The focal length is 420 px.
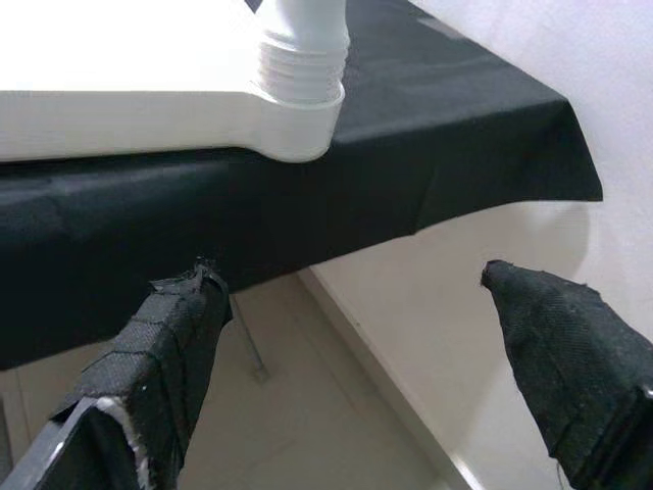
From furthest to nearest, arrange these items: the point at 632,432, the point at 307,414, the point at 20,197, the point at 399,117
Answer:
the point at 307,414, the point at 399,117, the point at 20,197, the point at 632,432

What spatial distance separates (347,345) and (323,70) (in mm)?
799

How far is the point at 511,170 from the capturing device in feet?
1.153

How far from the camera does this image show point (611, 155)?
40.0cm

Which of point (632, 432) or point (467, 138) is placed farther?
point (467, 138)

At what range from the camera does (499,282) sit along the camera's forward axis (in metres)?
0.100

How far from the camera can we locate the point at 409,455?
0.816 meters

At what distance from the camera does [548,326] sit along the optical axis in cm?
7.8

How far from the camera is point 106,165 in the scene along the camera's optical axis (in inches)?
7.47

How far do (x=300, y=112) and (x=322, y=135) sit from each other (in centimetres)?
2.0

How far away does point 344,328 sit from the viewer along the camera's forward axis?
36.84 inches

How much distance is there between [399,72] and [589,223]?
27.4 cm

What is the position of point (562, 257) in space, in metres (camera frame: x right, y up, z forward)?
(0.273, -0.017, 0.473)

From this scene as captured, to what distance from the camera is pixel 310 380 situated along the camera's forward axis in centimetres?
85.6

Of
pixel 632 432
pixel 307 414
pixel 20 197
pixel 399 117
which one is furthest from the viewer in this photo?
pixel 307 414

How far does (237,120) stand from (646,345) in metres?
0.186

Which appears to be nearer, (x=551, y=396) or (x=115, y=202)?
(x=551, y=396)

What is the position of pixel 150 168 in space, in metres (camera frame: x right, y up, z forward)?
(-0.083, 0.035, 0.193)

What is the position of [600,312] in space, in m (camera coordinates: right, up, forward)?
(0.049, -0.013, 0.074)

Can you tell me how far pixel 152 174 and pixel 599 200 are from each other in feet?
1.330

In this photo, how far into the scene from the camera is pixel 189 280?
0.090m

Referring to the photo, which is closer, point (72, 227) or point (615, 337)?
point (615, 337)
